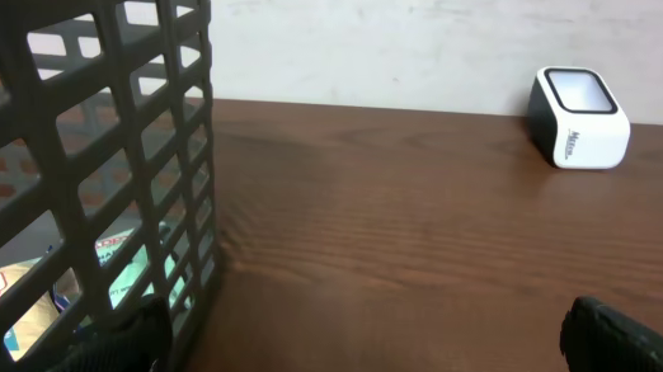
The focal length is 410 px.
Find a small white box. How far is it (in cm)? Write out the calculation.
Pixel: (578, 119)
Opposite edges: (529, 118), (626, 118)
Span in the image = 626 - 529 = 97 px
Actual span ≈ 10.9 cm
Distance from the camera = focal length · actual span / span in the image = 410 · 10.9 / 97 = 46.1 cm
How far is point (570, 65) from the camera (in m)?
0.564
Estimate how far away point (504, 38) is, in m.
0.549
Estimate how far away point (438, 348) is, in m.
0.274
